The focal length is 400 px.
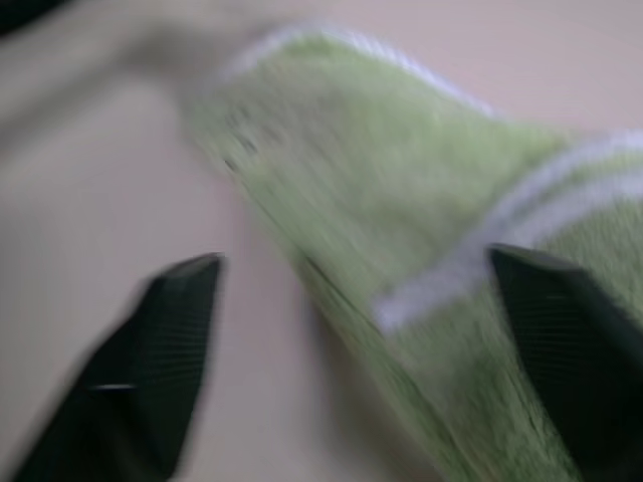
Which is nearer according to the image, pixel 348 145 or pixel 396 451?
pixel 396 451

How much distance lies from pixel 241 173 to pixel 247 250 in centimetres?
4.9

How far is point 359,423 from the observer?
116 mm

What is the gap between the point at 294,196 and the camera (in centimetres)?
17.2

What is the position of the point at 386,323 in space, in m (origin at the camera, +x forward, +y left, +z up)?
(0.125, -0.021, -0.026)

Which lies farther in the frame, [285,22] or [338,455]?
[285,22]

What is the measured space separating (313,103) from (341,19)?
0.306 ft

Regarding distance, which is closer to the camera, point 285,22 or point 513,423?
point 513,423

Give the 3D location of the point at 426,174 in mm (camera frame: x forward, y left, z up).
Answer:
(156, -43, 26)

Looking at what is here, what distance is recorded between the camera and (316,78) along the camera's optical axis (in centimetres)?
22.0

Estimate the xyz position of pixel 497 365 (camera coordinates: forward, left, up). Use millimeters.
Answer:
(100, -45, -32)

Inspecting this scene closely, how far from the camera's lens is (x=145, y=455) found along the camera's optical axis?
0.062 meters

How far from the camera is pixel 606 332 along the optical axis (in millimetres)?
64

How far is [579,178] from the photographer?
0.130 m

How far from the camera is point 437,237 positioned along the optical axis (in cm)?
13.8

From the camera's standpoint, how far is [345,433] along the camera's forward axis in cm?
11.5

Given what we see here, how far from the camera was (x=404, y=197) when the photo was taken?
0.152 metres

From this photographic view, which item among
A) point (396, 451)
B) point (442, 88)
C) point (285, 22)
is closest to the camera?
point (396, 451)

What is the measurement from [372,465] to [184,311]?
7.1cm

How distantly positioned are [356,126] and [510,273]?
0.388 feet

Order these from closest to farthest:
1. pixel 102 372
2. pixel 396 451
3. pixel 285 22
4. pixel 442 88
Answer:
1. pixel 102 372
2. pixel 396 451
3. pixel 442 88
4. pixel 285 22

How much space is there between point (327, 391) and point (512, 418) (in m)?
0.053
